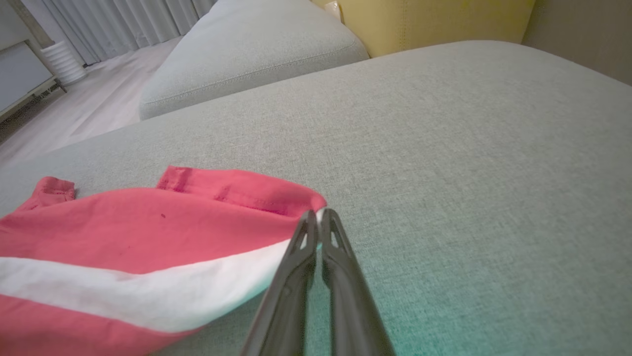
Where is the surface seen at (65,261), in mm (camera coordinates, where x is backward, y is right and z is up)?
(-137, -148, -38)

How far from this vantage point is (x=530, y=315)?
0.107 metres

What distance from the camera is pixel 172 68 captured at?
0.574 metres

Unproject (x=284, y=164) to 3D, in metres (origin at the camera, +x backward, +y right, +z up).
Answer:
(-0.195, -0.026, 0.026)

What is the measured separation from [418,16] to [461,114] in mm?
366

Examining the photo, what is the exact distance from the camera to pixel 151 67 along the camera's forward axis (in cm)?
214.5

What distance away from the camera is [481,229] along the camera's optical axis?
13.5cm

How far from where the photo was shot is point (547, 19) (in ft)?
1.481

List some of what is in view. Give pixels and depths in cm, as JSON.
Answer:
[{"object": "red cloth", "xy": [148, 232], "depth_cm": 13.9}]

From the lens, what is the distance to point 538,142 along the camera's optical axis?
0.172m

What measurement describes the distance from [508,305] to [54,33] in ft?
13.993

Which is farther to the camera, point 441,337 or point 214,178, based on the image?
point 214,178

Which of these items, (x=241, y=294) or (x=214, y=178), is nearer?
(x=241, y=294)

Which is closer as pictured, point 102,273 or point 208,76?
point 102,273

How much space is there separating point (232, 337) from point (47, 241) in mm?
145

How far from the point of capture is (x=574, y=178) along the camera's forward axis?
0.147 m

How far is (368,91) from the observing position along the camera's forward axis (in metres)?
0.259

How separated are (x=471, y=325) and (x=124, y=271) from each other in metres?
0.174
